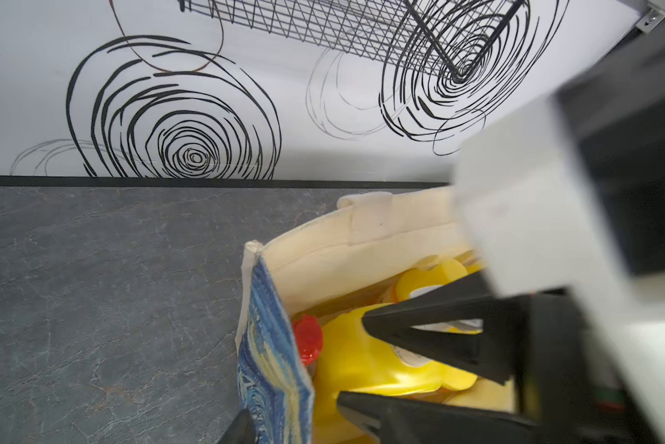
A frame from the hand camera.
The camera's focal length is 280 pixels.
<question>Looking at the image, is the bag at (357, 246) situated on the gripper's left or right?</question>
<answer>Right</answer>
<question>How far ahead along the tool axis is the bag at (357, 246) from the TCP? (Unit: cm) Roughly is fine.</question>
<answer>Approximately 14 cm</answer>
